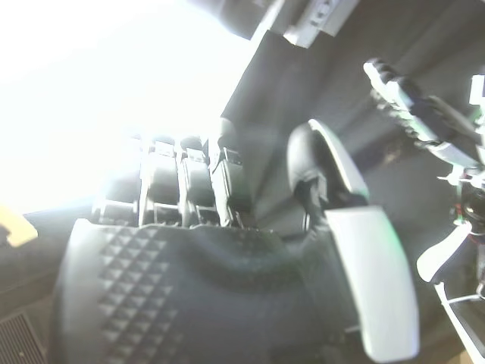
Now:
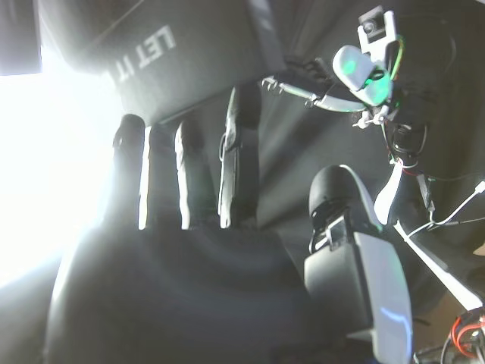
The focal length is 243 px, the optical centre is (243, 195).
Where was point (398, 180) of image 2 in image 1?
[458, 243]
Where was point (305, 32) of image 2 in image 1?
[408, 58]
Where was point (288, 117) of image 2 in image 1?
[354, 137]
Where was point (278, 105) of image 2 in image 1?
[348, 122]
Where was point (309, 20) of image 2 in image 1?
[417, 48]
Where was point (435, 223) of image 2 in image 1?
[481, 297]
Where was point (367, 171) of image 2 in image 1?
[414, 218]
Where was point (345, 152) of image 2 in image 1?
[398, 192]
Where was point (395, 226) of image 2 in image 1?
[436, 286]
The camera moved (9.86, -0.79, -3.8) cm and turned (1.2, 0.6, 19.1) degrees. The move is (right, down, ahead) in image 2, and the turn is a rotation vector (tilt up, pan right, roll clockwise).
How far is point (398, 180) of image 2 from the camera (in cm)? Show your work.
Match in image 1: (458, 243)
Lens distortion: too large to triangulate
Depth ≈ 46.9 cm
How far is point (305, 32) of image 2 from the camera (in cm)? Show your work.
Match in image 1: (408, 58)
Lens distortion: too large to triangulate
Depth ≈ 58.3 cm
